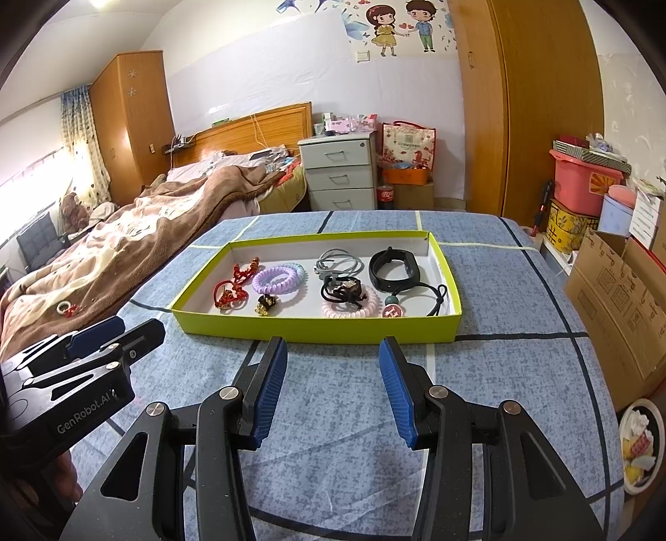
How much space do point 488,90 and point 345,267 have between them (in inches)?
45.08

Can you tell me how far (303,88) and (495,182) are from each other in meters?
1.436

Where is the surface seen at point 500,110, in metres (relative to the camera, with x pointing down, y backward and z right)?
(-0.663, -0.675, 0.665)

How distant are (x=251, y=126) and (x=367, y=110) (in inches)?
34.43

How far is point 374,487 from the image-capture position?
0.115 meters

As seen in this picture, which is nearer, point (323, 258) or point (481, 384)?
point (481, 384)

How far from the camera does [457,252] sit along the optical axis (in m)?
0.307

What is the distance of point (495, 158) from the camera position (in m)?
0.847

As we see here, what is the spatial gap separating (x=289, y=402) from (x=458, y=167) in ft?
6.055

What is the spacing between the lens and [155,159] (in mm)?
1755

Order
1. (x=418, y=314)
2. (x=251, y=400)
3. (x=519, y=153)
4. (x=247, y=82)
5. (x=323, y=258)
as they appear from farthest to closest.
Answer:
(x=247, y=82)
(x=519, y=153)
(x=323, y=258)
(x=418, y=314)
(x=251, y=400)

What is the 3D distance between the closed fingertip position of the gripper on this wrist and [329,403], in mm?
68

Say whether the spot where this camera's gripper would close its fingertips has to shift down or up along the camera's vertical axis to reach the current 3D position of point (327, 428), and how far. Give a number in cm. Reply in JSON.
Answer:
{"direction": "down", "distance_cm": 6.6}

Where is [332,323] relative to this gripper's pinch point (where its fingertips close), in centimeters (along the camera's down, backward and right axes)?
(-0.3, -6.9, 0.0)

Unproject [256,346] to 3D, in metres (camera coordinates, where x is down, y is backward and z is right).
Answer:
(0.062, -0.225, -0.069)

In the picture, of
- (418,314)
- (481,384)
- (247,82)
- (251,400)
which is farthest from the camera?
(247,82)

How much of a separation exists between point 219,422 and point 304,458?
0.108 m

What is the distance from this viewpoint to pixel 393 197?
156.3 centimetres

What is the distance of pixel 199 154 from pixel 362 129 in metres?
1.443

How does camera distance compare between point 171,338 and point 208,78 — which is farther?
point 208,78

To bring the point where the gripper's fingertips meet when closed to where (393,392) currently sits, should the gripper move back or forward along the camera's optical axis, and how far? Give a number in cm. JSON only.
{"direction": "back", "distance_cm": 4.0}

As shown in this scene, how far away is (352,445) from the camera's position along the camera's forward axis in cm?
14.2

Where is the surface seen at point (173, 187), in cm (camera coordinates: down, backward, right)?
(-67.4, -152.3, -114.8)

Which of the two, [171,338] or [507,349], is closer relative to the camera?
[507,349]

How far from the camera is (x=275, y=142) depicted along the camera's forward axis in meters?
1.649

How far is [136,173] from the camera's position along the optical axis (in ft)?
5.352

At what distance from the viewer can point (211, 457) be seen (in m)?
0.048
